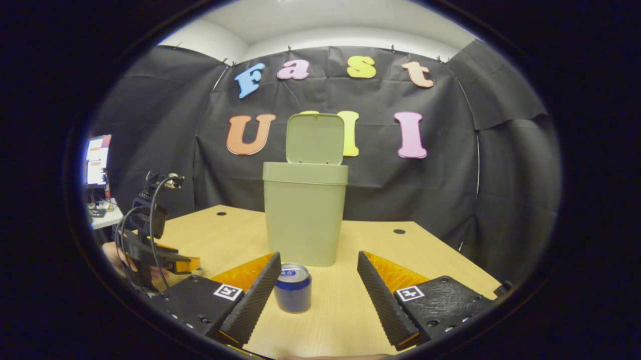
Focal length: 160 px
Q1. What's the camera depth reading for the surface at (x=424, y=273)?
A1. approx. 294 mm

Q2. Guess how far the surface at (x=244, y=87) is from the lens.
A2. approx. 839 mm

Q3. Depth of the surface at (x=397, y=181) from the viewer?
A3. approx. 766 mm

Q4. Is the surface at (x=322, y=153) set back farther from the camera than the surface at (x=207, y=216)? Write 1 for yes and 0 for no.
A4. 0

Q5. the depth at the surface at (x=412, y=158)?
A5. approx. 728 mm

